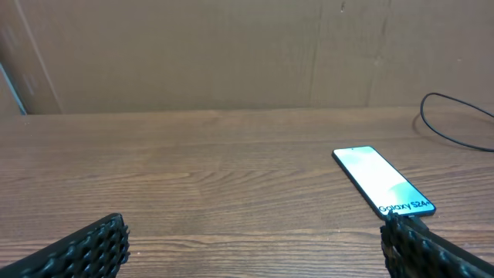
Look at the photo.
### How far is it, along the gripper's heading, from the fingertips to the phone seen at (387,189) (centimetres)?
21.1 cm

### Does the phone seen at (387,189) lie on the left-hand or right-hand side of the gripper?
right

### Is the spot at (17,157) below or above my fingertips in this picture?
above

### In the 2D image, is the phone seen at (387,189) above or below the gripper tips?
above

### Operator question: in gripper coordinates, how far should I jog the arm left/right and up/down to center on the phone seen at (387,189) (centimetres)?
right by 19.5 cm / down by 14.3 cm

